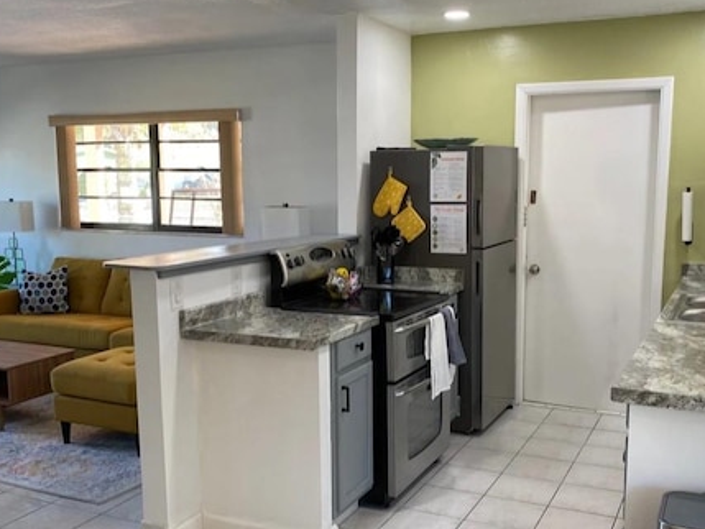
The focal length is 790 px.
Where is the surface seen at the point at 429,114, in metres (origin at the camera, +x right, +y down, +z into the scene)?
(0.50, -0.98, 5.18)

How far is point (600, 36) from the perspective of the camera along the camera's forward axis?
4.69 metres

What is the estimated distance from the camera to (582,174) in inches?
192

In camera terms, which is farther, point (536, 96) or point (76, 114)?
point (76, 114)

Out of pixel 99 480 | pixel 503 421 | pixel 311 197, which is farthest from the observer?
pixel 311 197

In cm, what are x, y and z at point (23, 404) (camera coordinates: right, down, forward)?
(-219, 94, 531)

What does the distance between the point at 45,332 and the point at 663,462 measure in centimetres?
486

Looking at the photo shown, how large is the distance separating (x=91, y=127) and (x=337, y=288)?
149 inches

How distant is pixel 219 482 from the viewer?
10.9 ft

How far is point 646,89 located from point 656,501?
3.03m

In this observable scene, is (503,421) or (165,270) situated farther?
(503,421)

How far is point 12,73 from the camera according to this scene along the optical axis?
695cm

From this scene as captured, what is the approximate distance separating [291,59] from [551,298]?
2.51 m

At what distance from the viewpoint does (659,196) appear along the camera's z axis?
460cm

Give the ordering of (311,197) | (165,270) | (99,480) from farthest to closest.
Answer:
(311,197)
(99,480)
(165,270)

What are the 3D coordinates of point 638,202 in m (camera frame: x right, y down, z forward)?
(1.72, -0.37, 4.74)

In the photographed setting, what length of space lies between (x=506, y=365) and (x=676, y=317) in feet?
5.15

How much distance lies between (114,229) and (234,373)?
3.84 metres

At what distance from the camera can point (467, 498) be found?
370cm

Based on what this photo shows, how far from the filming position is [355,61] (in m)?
4.50

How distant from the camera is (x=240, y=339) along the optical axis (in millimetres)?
3155

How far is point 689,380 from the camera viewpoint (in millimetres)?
2338

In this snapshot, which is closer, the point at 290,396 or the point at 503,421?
the point at 290,396
